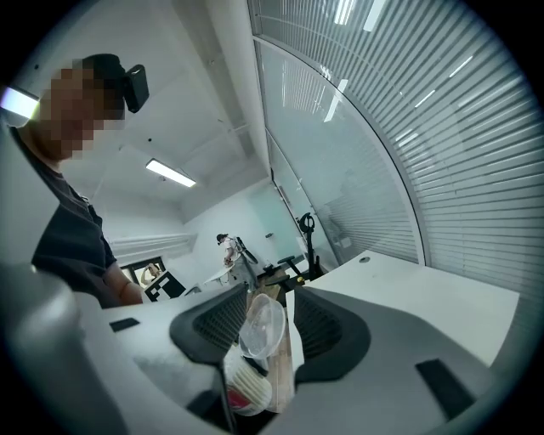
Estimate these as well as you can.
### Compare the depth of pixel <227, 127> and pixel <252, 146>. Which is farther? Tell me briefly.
Pixel <252, 146> is farther.

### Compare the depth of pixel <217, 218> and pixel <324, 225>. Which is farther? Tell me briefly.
Pixel <217, 218> is farther.

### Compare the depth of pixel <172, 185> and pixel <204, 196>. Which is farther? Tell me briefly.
Pixel <204, 196> is farther.

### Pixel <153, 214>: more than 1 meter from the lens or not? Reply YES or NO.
YES.

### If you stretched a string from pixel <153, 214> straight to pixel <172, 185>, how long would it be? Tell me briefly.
Roughly 0.82 meters.

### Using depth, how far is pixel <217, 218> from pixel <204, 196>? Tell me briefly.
Around 0.75 meters, point to point.

